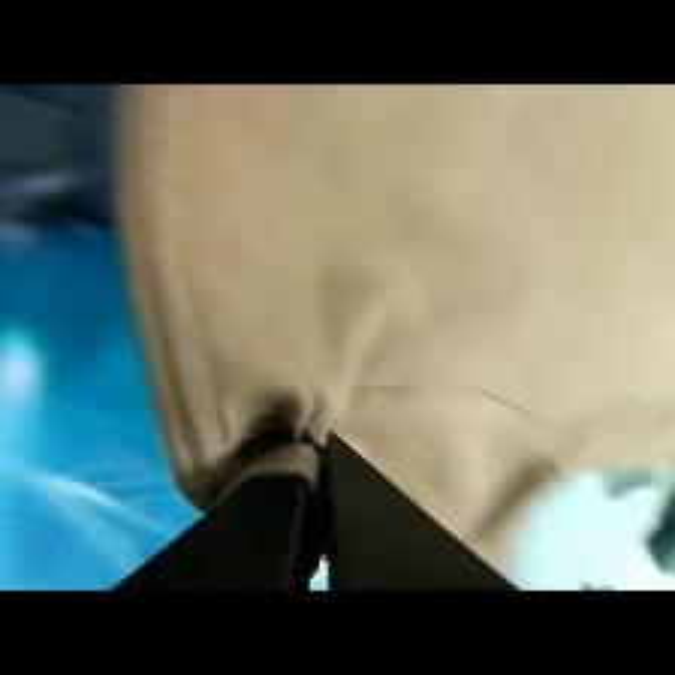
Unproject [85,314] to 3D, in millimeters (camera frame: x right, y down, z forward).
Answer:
(-57, -8, 179)

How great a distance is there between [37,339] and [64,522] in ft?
0.182

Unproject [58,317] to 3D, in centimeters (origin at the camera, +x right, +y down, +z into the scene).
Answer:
(-6.2, -0.8, 17.5)

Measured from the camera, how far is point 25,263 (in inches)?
6.49

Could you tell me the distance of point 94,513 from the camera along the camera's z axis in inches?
7.98

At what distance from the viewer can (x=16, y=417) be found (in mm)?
176

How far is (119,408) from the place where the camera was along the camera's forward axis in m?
0.195

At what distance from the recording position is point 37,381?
0.177 m

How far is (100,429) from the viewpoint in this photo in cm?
19.4

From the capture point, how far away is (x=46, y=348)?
0.175m

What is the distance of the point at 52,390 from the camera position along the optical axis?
18.0cm

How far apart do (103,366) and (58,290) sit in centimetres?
2.5

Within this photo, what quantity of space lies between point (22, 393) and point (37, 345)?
1.3 centimetres

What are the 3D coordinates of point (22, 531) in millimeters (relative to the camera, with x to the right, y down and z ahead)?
(-76, 48, 189)

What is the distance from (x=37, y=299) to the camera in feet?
0.556

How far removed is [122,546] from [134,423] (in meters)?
0.041
